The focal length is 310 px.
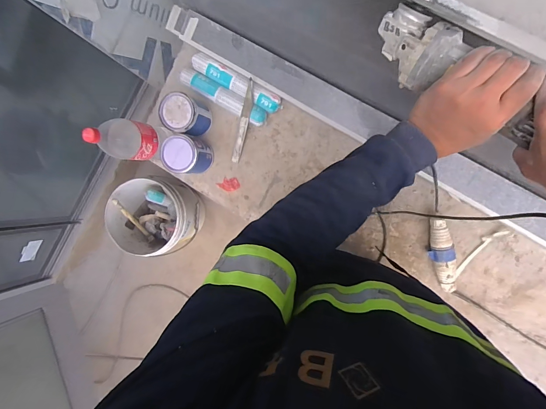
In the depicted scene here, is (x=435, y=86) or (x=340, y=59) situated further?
(x=340, y=59)

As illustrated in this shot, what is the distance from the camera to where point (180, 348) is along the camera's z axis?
23.2 cm

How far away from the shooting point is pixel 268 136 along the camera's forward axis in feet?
2.841

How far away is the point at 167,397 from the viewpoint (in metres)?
0.199

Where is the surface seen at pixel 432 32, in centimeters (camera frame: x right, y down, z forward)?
(17.3, -18.8, 33.2)

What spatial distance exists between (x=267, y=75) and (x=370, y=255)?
1.859ft

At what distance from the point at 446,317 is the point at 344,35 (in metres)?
0.660

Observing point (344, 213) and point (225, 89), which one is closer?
point (344, 213)

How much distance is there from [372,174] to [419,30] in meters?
0.172

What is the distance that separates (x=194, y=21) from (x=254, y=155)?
391 millimetres

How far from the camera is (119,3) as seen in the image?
854mm

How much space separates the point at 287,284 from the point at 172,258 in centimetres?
141.9

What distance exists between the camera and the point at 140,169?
4.914 feet

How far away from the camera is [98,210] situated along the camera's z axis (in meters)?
1.398

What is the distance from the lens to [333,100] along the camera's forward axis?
780 millimetres

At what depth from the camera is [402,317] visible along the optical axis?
0.289 meters

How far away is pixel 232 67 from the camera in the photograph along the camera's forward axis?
0.827 m

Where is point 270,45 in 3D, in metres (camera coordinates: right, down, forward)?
(-0.006, -0.416, 0.798)

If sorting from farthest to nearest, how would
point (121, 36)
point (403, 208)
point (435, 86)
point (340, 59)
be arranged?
point (121, 36) → point (403, 208) → point (340, 59) → point (435, 86)

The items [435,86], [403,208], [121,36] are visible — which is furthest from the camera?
[121,36]

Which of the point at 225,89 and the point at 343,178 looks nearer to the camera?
the point at 343,178

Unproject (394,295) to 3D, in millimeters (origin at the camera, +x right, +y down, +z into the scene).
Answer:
(125, 93, 312)

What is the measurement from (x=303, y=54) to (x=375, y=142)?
1.689ft
